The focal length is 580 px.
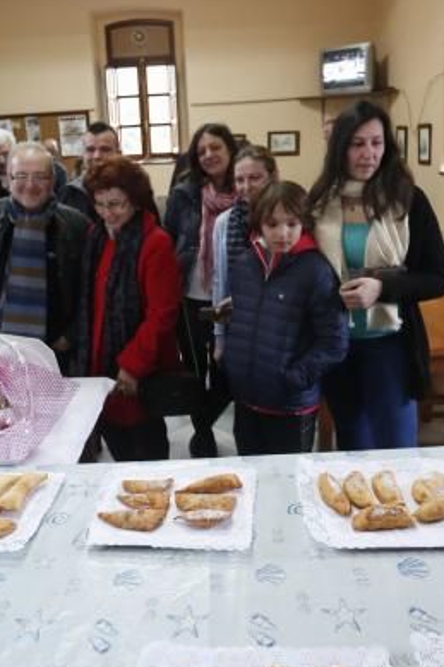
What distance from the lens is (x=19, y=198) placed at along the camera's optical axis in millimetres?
1940

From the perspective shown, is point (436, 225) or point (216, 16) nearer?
point (436, 225)

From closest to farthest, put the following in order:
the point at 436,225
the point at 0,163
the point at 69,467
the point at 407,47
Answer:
the point at 69,467
the point at 436,225
the point at 0,163
the point at 407,47

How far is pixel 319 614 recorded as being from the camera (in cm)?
95

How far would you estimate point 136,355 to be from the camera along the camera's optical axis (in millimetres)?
1889

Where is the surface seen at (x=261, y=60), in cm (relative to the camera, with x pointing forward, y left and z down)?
(657, -46, -321)

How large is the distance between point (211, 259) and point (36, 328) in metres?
0.84

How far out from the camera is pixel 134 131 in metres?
7.01

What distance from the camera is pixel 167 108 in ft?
22.8

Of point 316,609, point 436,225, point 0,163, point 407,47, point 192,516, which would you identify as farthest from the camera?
point 407,47

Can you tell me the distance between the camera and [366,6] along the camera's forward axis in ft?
21.5

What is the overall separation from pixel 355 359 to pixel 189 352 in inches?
36.8

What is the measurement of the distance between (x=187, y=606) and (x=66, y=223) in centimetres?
139

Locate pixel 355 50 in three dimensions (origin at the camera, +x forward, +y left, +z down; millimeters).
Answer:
(6227, -1481, -3144)

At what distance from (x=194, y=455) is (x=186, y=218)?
106cm

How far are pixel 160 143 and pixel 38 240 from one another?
5.55 metres

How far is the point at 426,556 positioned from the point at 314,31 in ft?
22.4

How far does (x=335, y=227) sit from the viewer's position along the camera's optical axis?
1.78 metres

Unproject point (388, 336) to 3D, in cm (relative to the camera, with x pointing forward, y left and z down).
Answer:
(184, -51, 0)

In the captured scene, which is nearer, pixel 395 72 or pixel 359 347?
pixel 359 347

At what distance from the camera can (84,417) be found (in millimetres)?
1601

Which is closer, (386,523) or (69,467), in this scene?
(386,523)

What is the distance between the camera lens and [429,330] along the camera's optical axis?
8.69 feet
